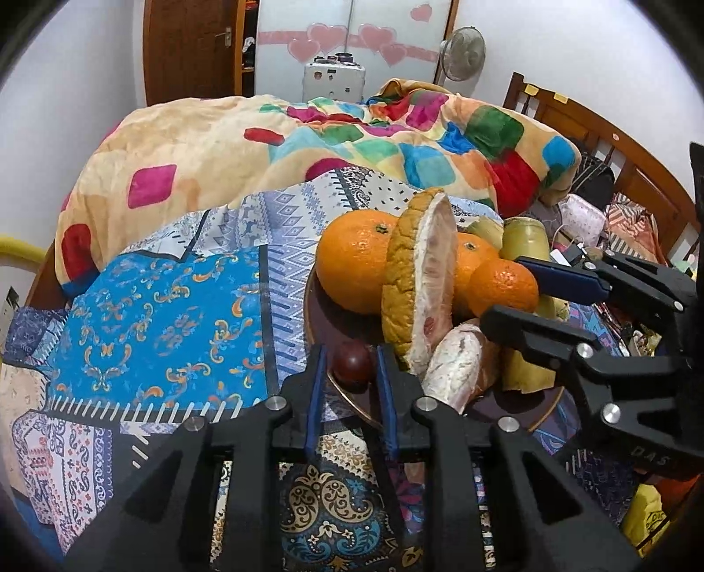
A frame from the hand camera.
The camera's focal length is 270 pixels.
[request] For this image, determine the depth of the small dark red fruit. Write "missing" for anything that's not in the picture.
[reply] 12.2 centimeters
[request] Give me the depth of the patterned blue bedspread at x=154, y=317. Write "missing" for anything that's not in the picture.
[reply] 15.4 centimeters
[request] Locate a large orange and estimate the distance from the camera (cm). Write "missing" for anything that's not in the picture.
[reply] x=352, y=264, 14.2 centimeters
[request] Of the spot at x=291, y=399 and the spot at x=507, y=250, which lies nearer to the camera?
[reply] The spot at x=291, y=399
